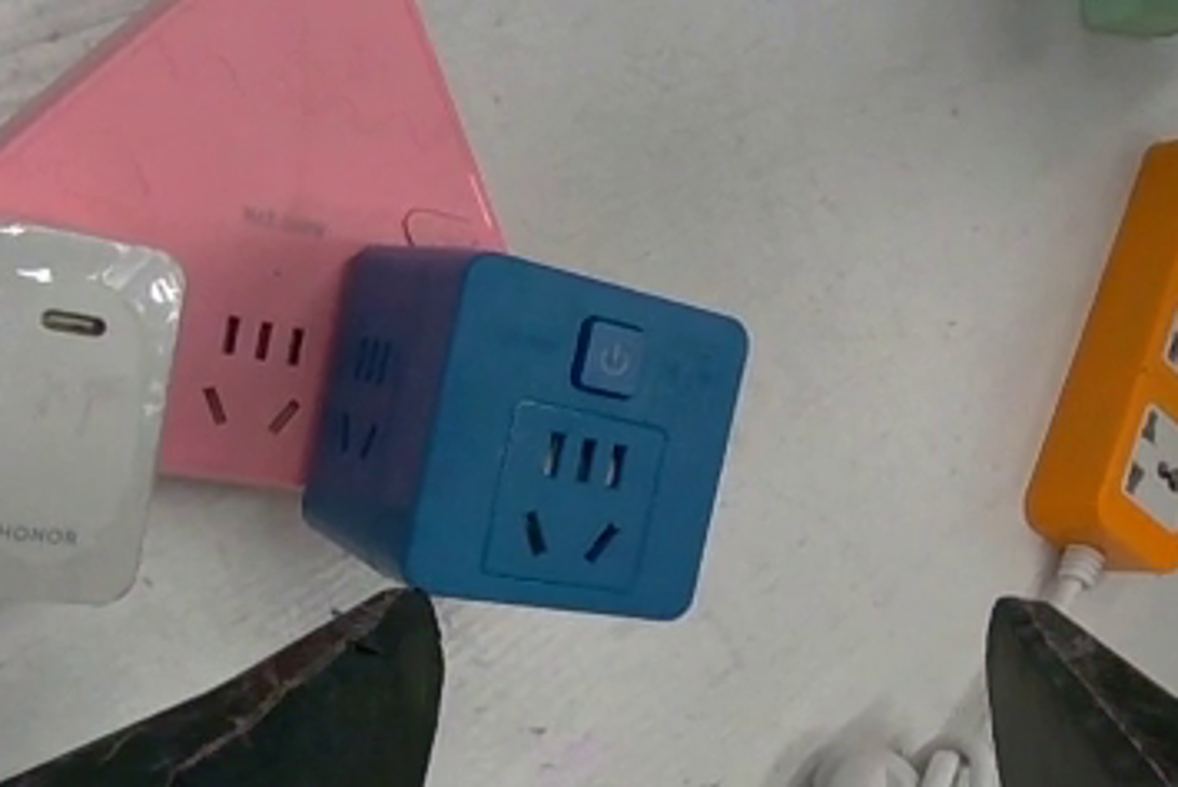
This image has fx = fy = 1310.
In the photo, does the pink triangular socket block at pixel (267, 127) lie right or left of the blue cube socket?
left
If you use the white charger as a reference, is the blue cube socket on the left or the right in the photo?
right
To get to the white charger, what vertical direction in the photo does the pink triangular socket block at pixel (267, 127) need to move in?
down
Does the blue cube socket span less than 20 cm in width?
yes
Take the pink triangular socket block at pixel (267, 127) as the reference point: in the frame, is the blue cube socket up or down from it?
down
